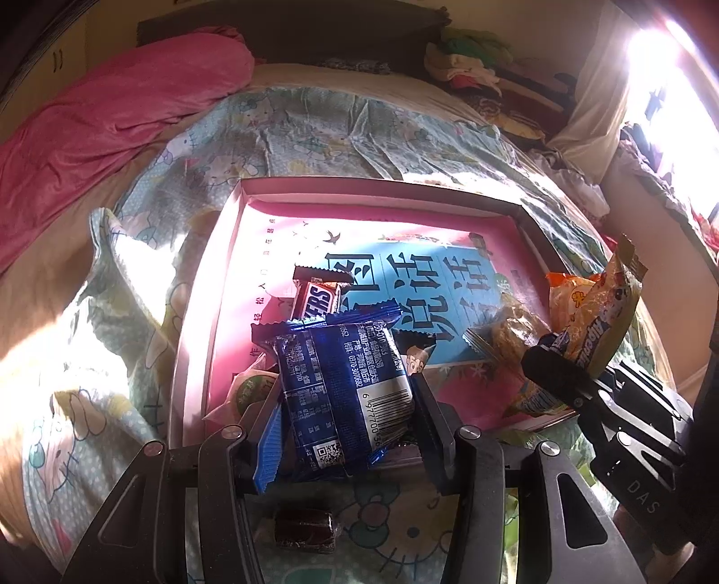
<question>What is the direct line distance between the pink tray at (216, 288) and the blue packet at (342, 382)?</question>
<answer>12.4 cm</answer>
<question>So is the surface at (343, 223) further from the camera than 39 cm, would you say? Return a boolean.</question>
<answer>false</answer>
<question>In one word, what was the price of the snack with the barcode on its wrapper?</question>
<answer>Unknown</answer>
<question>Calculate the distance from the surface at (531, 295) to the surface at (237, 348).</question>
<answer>24.5 cm</answer>
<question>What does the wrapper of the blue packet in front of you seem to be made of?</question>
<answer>It seems to be made of thin, shiny plastic film.</answer>
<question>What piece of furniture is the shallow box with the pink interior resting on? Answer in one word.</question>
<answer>Bed</answer>
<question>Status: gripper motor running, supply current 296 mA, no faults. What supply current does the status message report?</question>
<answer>The reported supply current is 296 mA.</answer>
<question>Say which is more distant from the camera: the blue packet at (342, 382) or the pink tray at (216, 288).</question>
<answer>the pink tray</answer>
